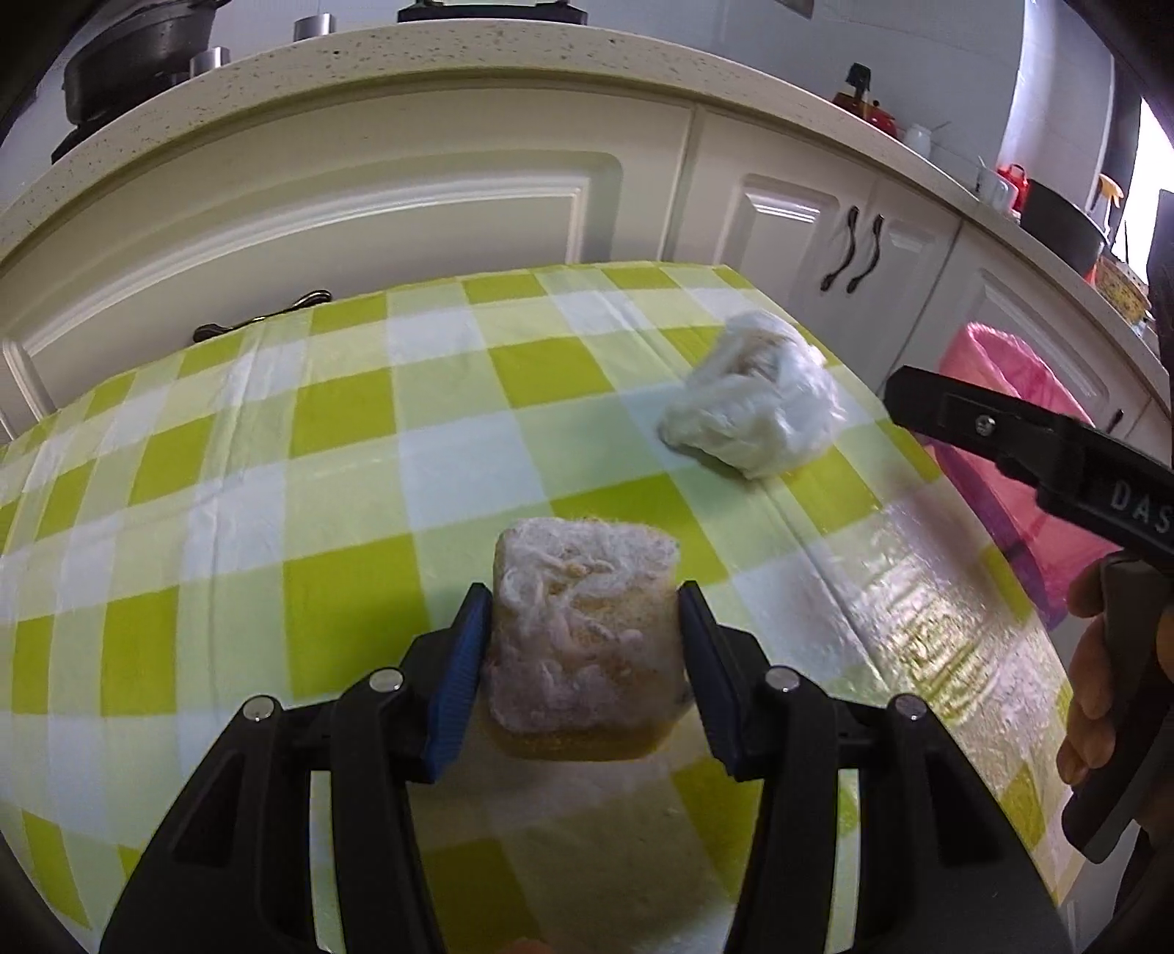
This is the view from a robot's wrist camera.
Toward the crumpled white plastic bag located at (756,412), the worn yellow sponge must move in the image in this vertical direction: up.
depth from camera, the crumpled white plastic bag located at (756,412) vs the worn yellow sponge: farther
